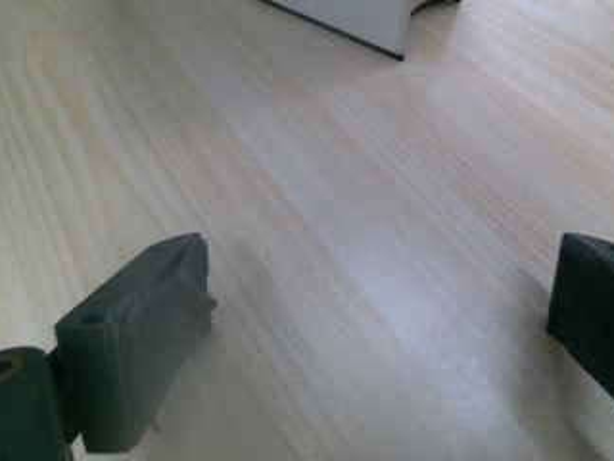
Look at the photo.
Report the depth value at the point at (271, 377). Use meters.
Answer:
around 0.097 m
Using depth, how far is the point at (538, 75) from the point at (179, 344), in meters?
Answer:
around 0.140 m
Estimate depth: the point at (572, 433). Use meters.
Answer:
around 0.086 m
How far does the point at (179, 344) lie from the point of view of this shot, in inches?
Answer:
around 3.5 in
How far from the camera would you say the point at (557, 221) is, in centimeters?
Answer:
around 11.1 cm
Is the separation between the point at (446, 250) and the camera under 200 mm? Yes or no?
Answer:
yes
